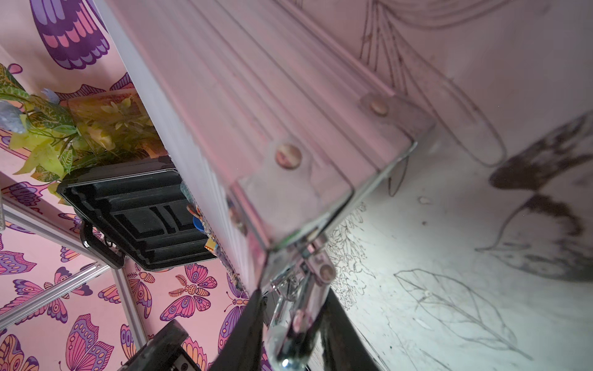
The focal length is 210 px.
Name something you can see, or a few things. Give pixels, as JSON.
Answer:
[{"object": "chrome handle", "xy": [289, 340]}]

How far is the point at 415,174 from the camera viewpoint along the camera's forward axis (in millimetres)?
79

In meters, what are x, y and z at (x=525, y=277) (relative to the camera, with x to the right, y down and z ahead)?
(0.073, 0.028, 0.065)

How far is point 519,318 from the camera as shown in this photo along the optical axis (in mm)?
72

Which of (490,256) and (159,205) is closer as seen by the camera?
(490,256)

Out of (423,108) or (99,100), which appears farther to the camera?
(99,100)

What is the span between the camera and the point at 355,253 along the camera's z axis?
0.137m

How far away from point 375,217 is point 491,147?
5.7cm

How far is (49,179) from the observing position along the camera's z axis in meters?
0.370

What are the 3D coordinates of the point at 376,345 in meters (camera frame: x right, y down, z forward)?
(0.071, 0.126, 0.172)

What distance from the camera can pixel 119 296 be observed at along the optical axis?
0.754 meters

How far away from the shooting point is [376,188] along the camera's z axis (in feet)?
0.320

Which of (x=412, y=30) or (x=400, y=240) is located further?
(x=400, y=240)

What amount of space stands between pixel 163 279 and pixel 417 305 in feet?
3.101

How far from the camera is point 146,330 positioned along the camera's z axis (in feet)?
2.366

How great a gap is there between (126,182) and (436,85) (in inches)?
20.21

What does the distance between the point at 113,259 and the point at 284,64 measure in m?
0.589

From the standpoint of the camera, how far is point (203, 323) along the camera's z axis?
754mm
